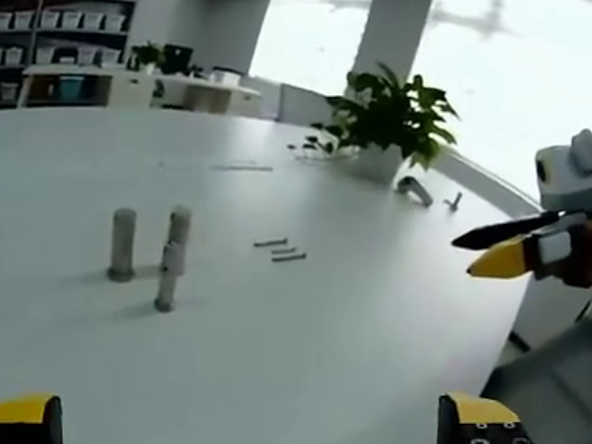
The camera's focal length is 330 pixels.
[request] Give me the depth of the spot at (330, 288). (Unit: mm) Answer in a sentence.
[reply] Seen from the camera, the spot at (330, 288) lies at a depth of 376 millimeters.
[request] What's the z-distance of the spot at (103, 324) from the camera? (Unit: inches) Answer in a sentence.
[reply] The spot at (103, 324) is at a depth of 8.5 inches.
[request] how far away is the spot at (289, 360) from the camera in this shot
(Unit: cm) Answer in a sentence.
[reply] The spot at (289, 360) lies at roughly 25.6 centimeters from the camera.
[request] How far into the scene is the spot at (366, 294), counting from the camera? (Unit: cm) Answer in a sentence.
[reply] The spot at (366, 294) lies at roughly 39.1 centimeters from the camera.
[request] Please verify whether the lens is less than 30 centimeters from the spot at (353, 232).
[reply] Nope
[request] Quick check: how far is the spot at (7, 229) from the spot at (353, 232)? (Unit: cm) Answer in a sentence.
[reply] The spot at (7, 229) and the spot at (353, 232) are 50.8 centimeters apart.
